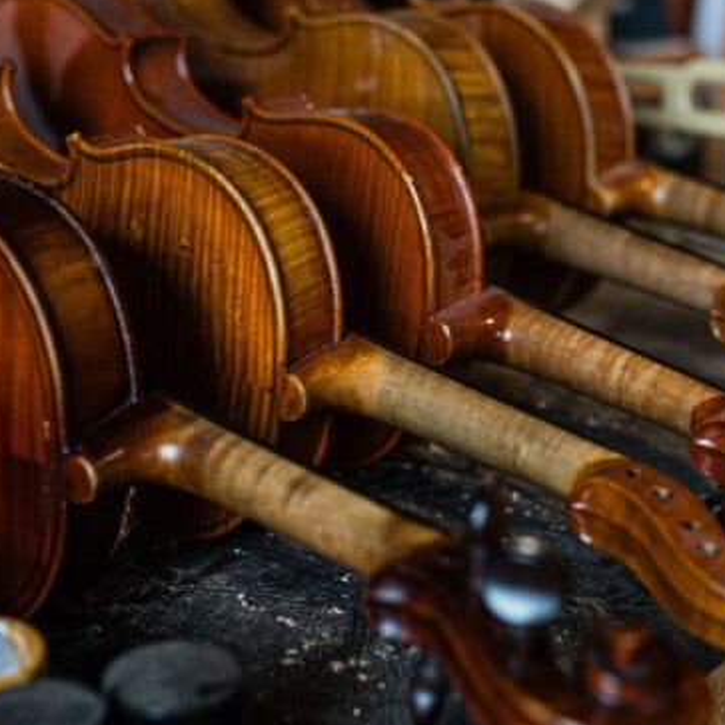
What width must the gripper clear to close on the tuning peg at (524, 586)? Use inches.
Approximately 1.0 inches.
